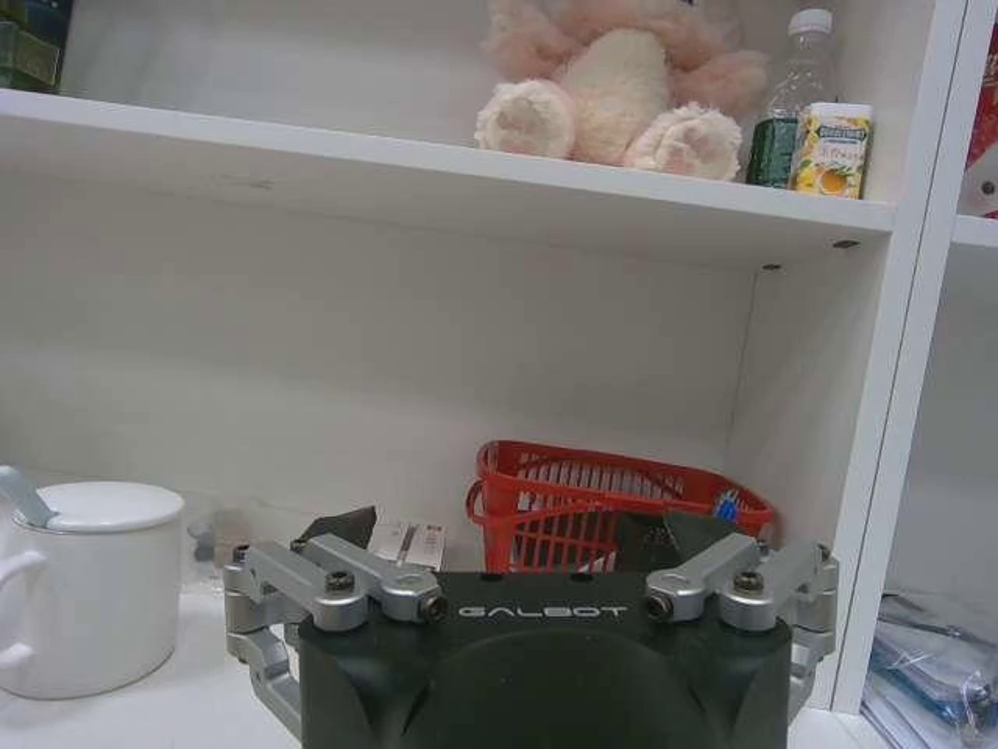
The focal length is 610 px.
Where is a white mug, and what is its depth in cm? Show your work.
Pixel: (86, 579)
Opposite edges: (92, 482), (92, 695)
Size in pixels = 695 − 482 = 213 px
Actual size ≈ 11.8 cm
Depth = focal length × actual size / size in pixels = 610 × 11.8 / 213 = 33.8 cm
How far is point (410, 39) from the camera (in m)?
0.633
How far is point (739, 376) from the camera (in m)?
0.635
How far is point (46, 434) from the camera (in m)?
0.685
